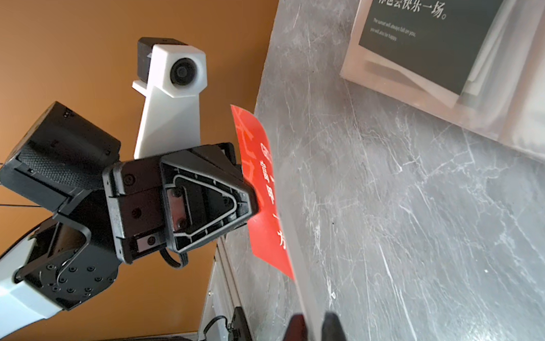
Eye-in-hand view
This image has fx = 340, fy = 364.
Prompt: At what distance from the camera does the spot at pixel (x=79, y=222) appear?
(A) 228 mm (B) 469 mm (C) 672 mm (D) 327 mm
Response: D

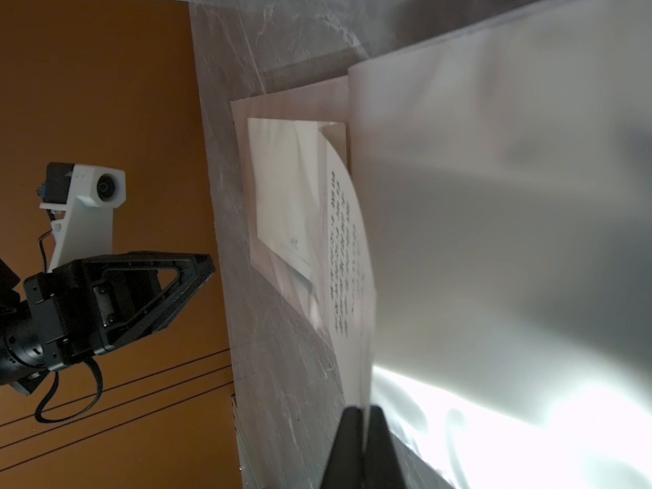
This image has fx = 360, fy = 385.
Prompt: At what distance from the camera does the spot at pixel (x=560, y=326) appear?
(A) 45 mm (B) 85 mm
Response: B

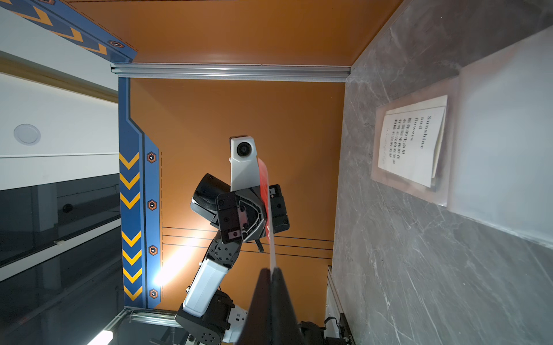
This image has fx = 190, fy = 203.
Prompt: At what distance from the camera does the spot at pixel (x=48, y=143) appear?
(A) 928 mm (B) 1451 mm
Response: B

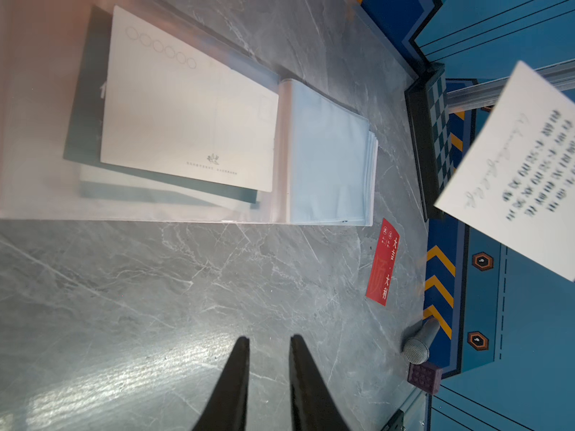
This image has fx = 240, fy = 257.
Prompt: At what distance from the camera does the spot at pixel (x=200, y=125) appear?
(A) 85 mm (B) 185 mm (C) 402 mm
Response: B

